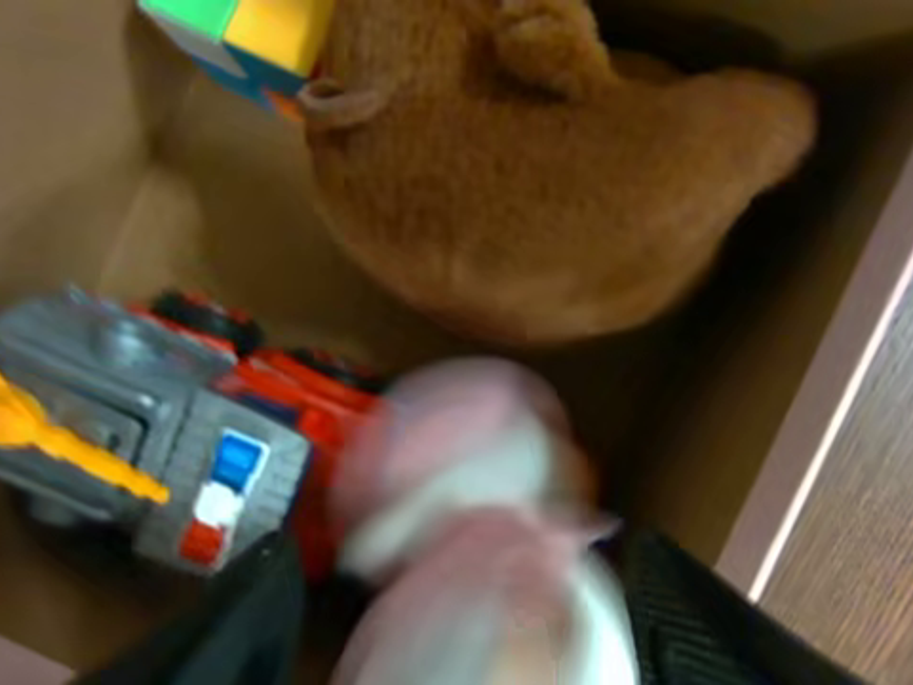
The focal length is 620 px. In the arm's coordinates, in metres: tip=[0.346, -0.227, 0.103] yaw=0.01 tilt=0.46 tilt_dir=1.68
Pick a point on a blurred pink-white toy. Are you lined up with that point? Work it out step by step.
Blurred pink-white toy: pixel (466, 484)
Where the gripper would land: (474, 493)
Gap right in the image ≈ -0.002 m
Gap up in the image ≈ 0.002 m
Image right, in the arm's axes = (cos(yaw), sin(yaw)) = (cos(0.01), sin(0.01)) = (1.000, 0.010)
Image up, in the arm's axes = (-sin(yaw), cos(yaw)) = (-0.010, 1.000)
Move = gap right · image right + gap up · image up = -0.002 · (1.000, 0.010) + 0.002 · (-0.010, 1.000) = (-0.002, 0.002) m
Goal = tip + move = (0.346, -0.227) + (-0.002, 0.002) = (0.344, -0.225) m
Distance to move = √((-0.002)² + 0.002²) = 0.003 m
Lined up (within 0.02 m)? 0.003 < 0.02, so yes
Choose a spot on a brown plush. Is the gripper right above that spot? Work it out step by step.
Brown plush: pixel (522, 172)
Where the gripper would land: (474, 493)
Gap right in the image ≈ 0.010 m
Gap up in the image ≈ 0.072 m
Image right, in the arm's axes = (cos(yaw), sin(yaw)) = (cos(0.01), sin(0.01)) = (1.000, 0.010)
Image up, in the arm's axes = (-sin(yaw), cos(yaw)) = (-0.010, 1.000)
Move = gap right · image right + gap up · image up = 0.010 · (1.000, 0.010) + 0.072 · (-0.010, 1.000) = (0.009, 0.072) m
Goal = tip + move = (0.346, -0.227) + (0.009, 0.072) = (0.355, -0.155) m
Distance to move = √(0.009² + 0.072²) = 0.073 m
Lined up (within 0.02 m)? 0.073 ≥ 0.02, so no
